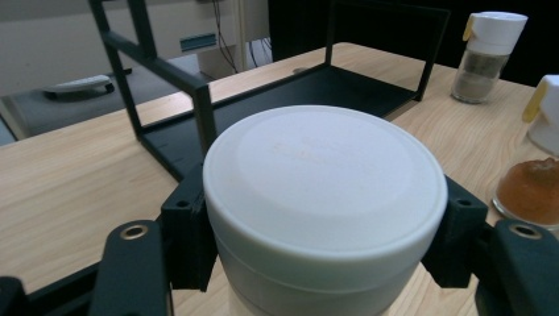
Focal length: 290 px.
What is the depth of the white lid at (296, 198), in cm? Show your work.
Real span ≈ 5.6 cm
Opposite edges: (206, 198), (446, 198)
Span in the image = 446 - 206 = 240 px
Distance = focal length · real span / span in the image = 290 · 5.6 / 240 = 6.8 cm
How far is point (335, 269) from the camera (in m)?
0.053
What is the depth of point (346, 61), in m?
0.640
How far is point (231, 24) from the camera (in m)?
1.667
